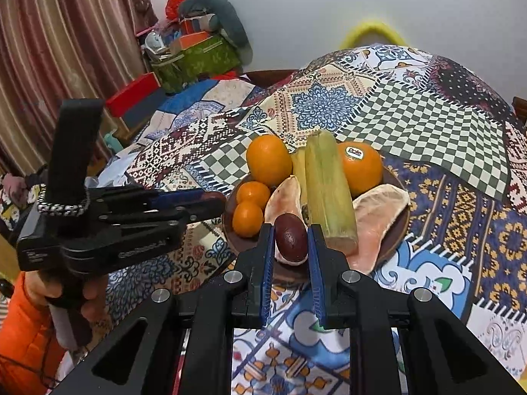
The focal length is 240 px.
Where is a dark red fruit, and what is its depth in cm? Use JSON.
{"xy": [291, 234], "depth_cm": 11.9}
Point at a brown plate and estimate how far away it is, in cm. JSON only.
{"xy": [285, 274], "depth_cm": 17.3}
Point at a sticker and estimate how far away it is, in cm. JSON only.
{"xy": [352, 151], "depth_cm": 22.6}
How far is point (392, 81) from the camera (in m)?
0.400
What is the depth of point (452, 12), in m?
0.751
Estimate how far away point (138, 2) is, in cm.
123.8
